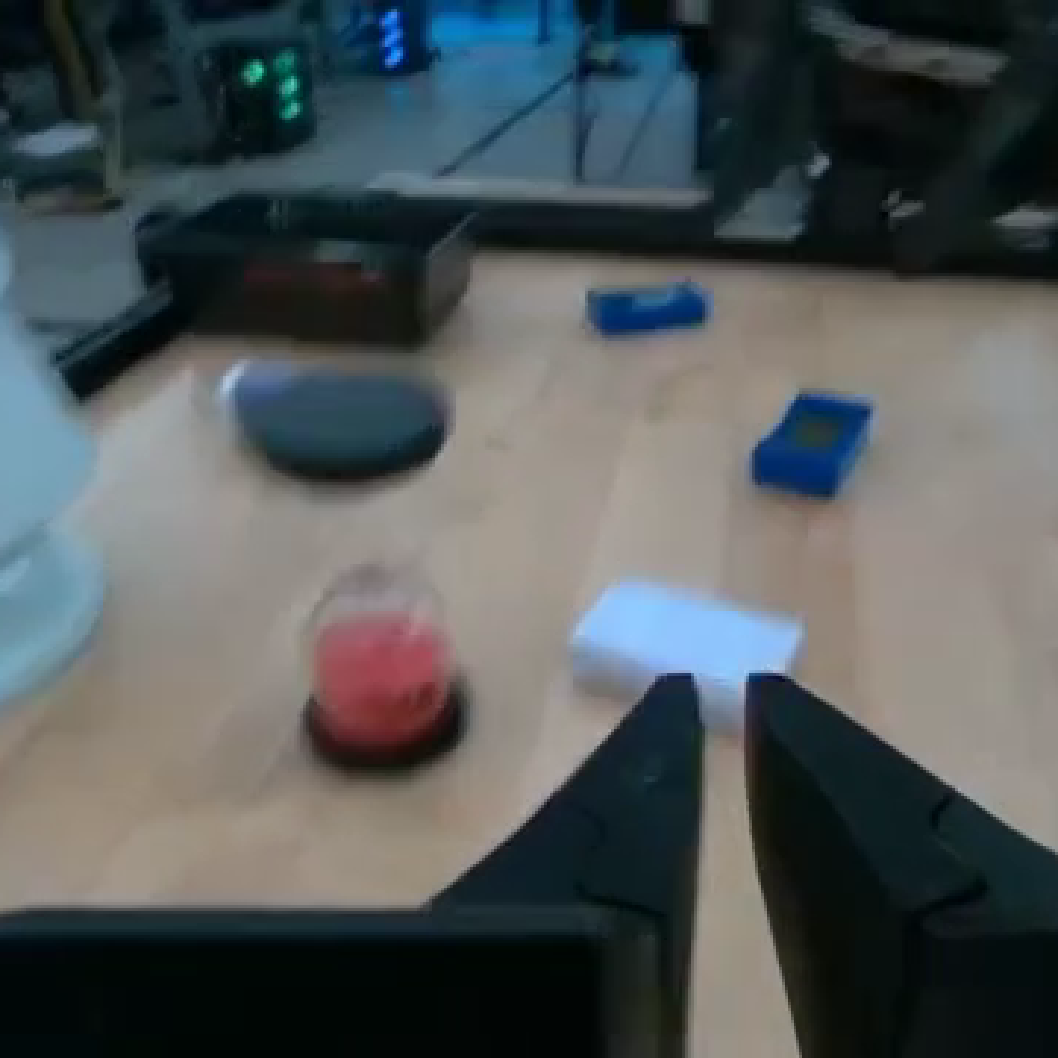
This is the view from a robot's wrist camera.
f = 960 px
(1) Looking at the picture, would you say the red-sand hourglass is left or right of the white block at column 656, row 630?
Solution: left
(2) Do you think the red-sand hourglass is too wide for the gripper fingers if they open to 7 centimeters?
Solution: no
